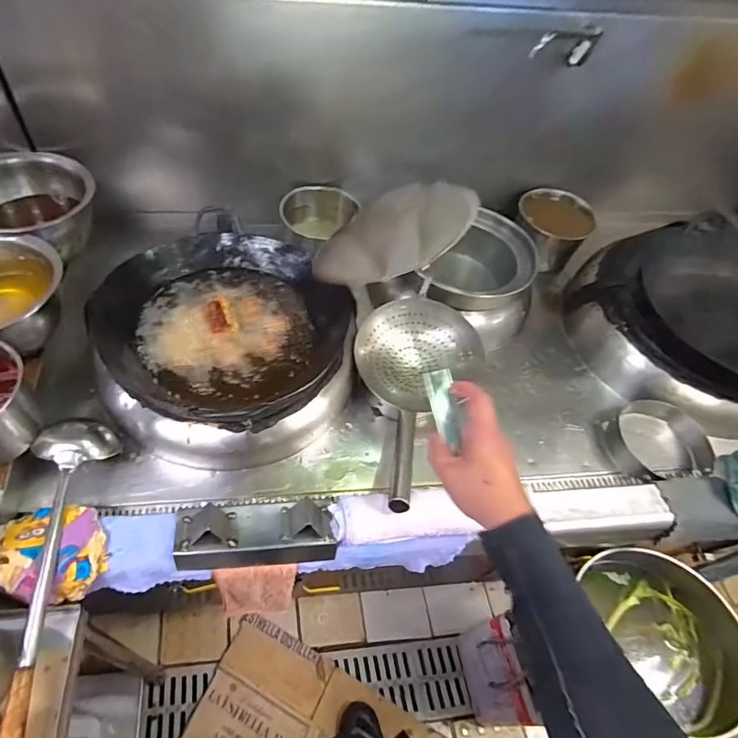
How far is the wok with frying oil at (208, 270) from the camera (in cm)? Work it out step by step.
Endpoints: (85, 312), (354, 312)
Real span ≈ 50.4 cm
Span in the image = 354 - 85 = 269 px
Focal length ≈ 460 px
Depth = focal length · real span / span in the image = 460 · 50.4 / 269 = 86.2 cm
